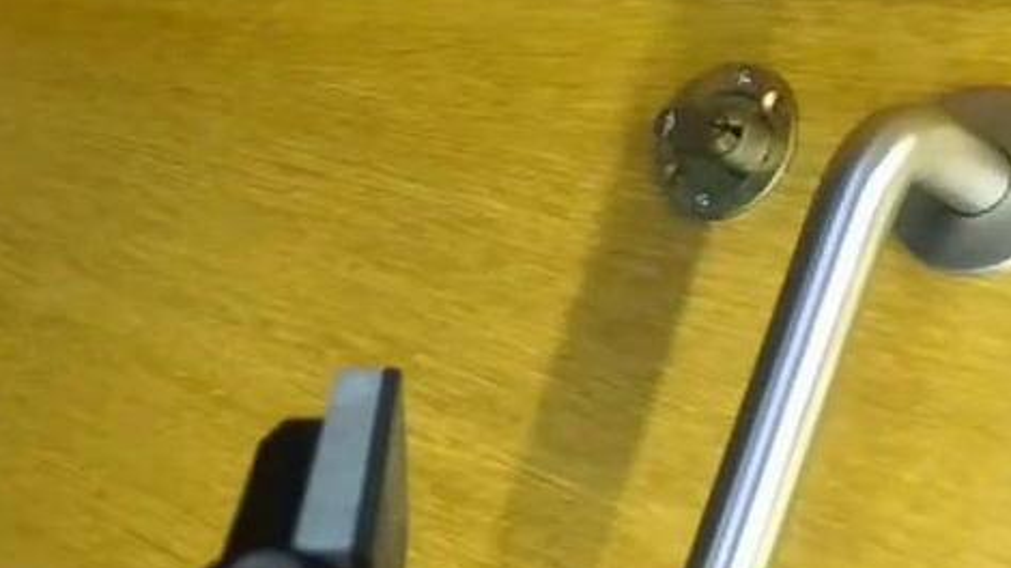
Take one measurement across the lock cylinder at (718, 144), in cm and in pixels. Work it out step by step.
Actual span ≈ 4.7 cm
Edge pixels: (662, 190), (788, 89)
Span in the image = √((788 - 662)² + (190 - 89)²) = 161 px
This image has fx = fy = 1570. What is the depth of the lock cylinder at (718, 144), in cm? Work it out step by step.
Distance from the camera = focal length × actual span / span in the image = 1570 × 4.7 / 161 = 45.8 cm
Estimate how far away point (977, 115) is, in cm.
38.5
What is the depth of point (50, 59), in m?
0.767
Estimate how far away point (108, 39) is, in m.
0.734
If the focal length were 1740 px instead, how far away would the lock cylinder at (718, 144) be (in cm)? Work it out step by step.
Distance from the camera = focal length × actual span / span in the image = 1740 × 4.7 / 161 = 50.8 cm
